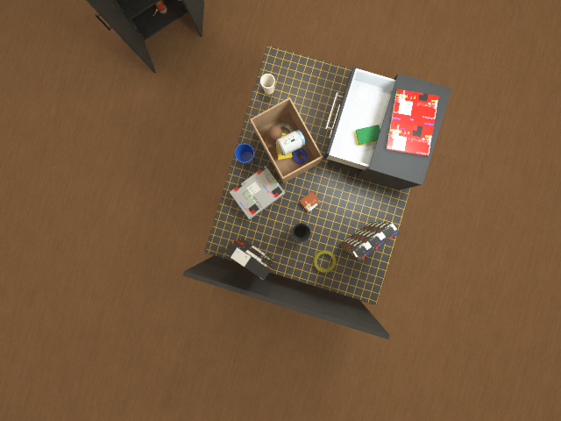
Operator: Work out how far the book seen at (412, 123) is from the camera's viewpoint. Roughly is fine. Say it as you would aloud.
Robot: One hundred nineteen centimetres
Operator: What's the camera depth reading for the jar seen at (290, 142)? Roughly is fine. Say it as you would aloud.
Robot: One hundred twenty-nine centimetres
Operator: Let me know the depth of the box seen at (250, 257). Roughly is fine. Say it as you would aloud.
Robot: One hundred seventeen centimetres
Operator: Find the distance between the surface at (516, 360) and the camera. Roughly is fine. Say it as you would aloud.
Robot: Two hundred sixteen centimetres
Operator: the depth at the surface at (257, 201)? Roughly is fine. Say it as you would aloud.
Robot: One hundred forty centimetres
Operator: Is the surface at (192, 158) at a shallower depth than the surface at (327, 253)?
Robot: No
Operator: Say which is more distant from the camera: the surface at (523, 189) or the surface at (295, 67).
Robot: The surface at (523, 189)
Operator: Where along the depth axis is the surface at (239, 376), counting from the camera? Roughly is fine. Say it as you would aloud.
Robot: Two hundred twenty-one centimetres
